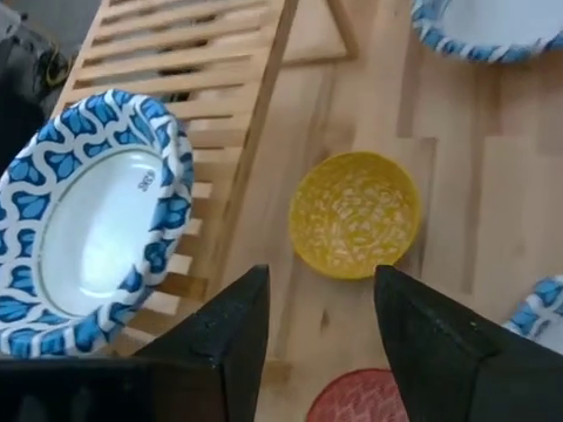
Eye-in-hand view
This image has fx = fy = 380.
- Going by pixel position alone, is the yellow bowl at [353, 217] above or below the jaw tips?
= Above.
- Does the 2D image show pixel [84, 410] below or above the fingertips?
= Below.
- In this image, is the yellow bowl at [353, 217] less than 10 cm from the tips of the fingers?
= No.
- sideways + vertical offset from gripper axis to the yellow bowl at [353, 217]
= Right: 5.5 cm; down: 8.0 cm.
